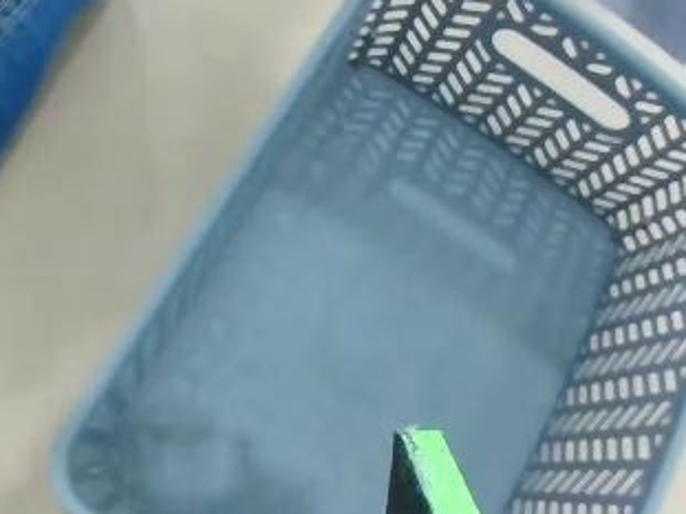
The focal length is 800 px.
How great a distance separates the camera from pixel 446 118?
469mm

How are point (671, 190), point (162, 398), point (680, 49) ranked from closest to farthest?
point (162, 398), point (671, 190), point (680, 49)

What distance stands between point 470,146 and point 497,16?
0.098 m

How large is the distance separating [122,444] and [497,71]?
0.274 m

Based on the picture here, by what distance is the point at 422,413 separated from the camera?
1.382 feet

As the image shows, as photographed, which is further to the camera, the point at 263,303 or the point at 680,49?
the point at 680,49

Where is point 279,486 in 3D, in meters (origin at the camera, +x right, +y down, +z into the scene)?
(-0.030, 0.115, 0.391)

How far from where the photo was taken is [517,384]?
440 mm

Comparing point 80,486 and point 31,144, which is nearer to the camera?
point 80,486

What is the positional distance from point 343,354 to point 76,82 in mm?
207

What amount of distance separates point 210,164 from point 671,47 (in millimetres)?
1621

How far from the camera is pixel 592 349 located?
17.47 inches

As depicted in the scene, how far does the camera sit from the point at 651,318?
0.398 metres

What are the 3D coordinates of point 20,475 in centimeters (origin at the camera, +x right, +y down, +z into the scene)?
(-15.5, 10.8, 36.0)

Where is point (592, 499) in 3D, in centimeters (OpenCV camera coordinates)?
(11.9, 11.1, 35.1)

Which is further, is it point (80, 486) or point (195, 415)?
point (195, 415)

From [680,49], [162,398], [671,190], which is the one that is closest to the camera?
[162,398]

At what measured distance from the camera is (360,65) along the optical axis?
46.3 cm

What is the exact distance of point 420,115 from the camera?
46.5 cm

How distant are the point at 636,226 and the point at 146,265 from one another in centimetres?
28.4

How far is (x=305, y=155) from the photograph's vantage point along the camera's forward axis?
439 millimetres

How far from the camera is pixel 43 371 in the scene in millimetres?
376

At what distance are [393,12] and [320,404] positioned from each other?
209 mm
